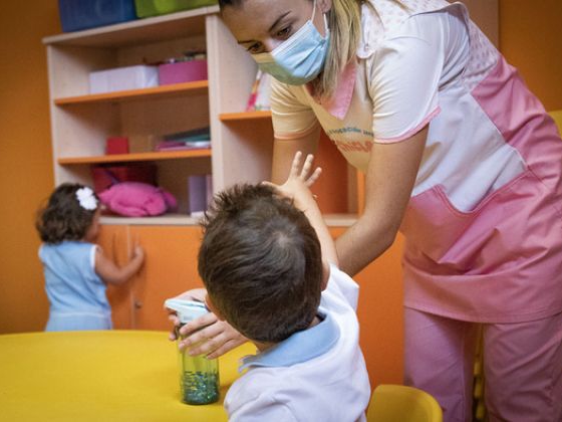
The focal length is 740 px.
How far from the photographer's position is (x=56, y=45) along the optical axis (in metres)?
3.32

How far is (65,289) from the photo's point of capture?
306 centimetres

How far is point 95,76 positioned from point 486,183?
7.86 feet

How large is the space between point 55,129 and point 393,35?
2458mm

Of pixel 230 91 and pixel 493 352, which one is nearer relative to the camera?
pixel 493 352

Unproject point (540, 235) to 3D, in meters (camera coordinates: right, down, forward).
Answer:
(0.45, 0.04, 1.30)

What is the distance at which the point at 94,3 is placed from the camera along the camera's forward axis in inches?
123

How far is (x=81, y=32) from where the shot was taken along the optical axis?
319cm

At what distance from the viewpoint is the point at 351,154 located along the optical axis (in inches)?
56.1

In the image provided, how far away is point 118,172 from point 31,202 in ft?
2.91

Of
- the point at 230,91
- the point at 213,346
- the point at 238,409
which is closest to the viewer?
the point at 238,409

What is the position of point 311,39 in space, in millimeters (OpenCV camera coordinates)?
(51, -285, 1233)

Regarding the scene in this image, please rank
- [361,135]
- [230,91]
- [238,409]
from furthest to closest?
[230,91]
[361,135]
[238,409]

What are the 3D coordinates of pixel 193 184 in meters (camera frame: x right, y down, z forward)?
(-0.37, -0.11, 3.13)

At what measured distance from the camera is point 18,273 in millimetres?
4080

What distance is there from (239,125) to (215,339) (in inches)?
76.5

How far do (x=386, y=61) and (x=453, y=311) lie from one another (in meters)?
0.52

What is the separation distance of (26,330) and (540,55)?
2.91 metres

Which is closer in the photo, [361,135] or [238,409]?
[238,409]

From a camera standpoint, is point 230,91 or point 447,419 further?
point 230,91

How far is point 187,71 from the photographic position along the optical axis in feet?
9.96

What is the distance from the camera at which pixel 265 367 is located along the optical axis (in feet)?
2.96

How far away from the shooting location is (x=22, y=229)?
407 cm
